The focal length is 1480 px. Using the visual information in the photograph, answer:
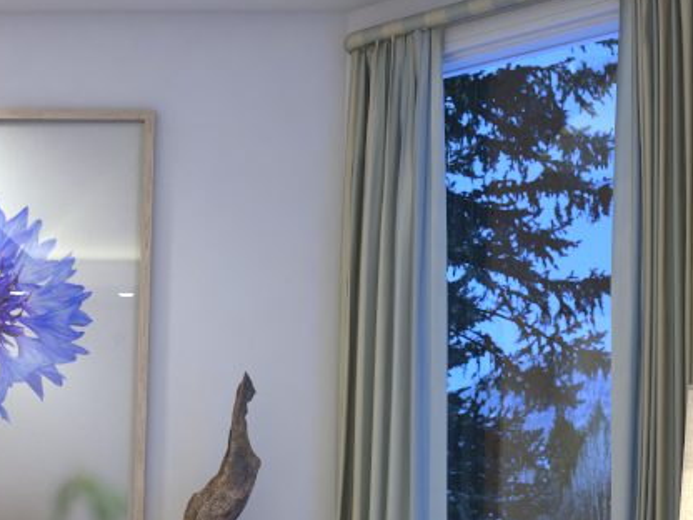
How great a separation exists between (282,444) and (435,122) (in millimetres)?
1030

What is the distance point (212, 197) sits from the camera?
4.53 meters

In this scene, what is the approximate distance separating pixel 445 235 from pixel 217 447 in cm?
92

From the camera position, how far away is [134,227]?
4.50 m

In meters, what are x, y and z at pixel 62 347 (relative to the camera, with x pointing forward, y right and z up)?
(4.43, -0.86, -0.26)

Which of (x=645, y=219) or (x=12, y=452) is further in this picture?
(x=12, y=452)

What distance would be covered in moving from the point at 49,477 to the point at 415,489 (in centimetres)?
112

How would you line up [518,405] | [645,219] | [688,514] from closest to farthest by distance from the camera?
[688,514]
[645,219]
[518,405]

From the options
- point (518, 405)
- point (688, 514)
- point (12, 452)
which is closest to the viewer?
point (688, 514)

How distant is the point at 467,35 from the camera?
14.1 ft

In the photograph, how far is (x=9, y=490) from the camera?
4.36 meters

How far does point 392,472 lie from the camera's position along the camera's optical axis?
416 centimetres

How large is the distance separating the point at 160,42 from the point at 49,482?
1.38 m

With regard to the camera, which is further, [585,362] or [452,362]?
[452,362]

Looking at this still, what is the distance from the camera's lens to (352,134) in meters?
4.49

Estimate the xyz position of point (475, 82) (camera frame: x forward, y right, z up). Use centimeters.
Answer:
(437, 36, 49)

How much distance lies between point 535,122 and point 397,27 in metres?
0.50

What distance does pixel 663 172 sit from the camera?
3.78m

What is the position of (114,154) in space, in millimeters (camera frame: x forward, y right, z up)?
(4532, -707, 323)

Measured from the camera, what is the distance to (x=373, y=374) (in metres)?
4.30

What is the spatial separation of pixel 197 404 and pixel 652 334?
1.40 metres

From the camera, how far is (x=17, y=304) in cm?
445

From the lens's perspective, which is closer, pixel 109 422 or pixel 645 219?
pixel 645 219
